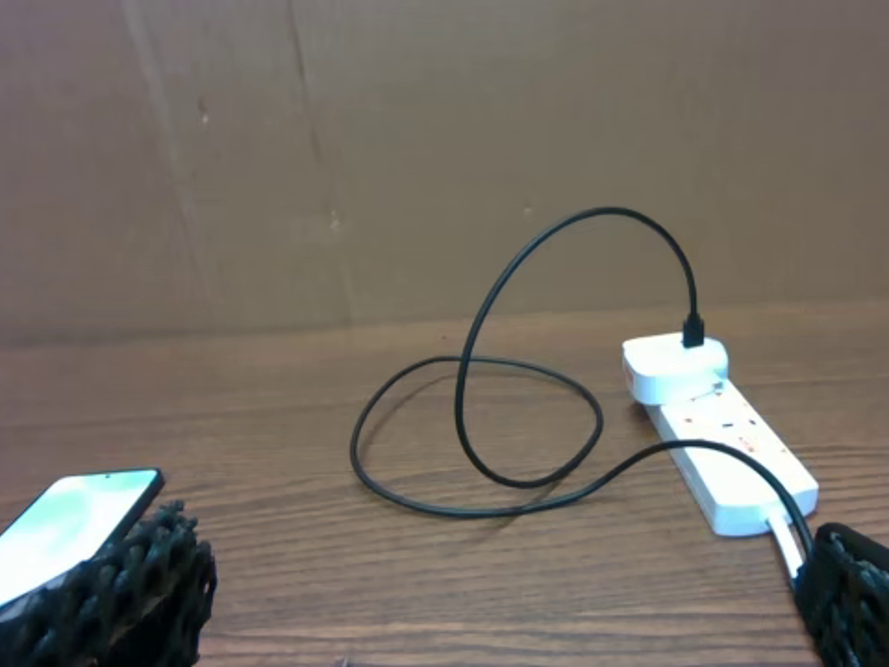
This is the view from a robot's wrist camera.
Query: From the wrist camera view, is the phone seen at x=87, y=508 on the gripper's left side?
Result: Yes.
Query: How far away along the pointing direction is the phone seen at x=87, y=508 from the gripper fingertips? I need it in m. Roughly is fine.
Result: The phone seen at x=87, y=508 is 0.23 m ahead.
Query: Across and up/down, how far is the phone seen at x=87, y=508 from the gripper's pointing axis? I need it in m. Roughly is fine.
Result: Move the gripper 0.28 m to the left and 0.19 m down.
